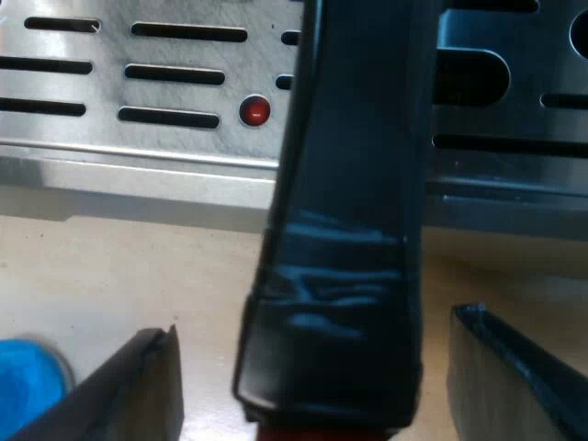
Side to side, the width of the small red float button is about 1.1 cm.
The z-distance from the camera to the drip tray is 20.0 cm.
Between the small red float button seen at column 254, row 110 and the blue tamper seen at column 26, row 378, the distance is 14.7 cm.
